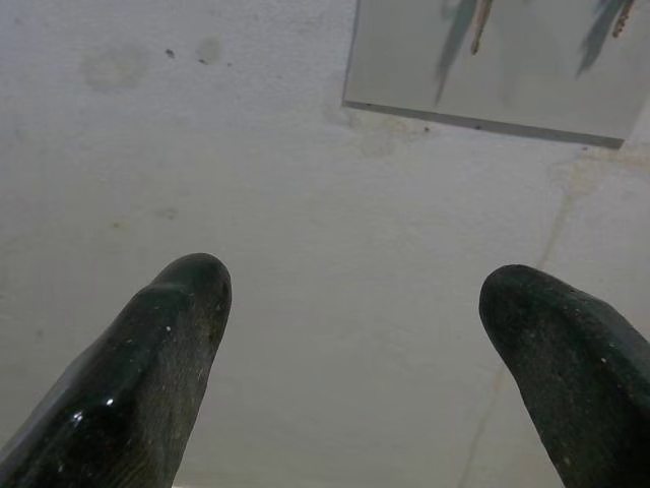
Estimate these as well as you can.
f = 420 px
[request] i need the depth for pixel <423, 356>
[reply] 61.0 centimetres
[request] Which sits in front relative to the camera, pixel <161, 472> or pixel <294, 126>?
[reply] pixel <161, 472>
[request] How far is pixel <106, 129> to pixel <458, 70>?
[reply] 40.0 centimetres
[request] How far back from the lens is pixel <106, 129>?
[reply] 48.4 centimetres
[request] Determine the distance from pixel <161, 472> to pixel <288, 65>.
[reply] 42.3 centimetres
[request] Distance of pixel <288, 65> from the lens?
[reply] 42.9 centimetres
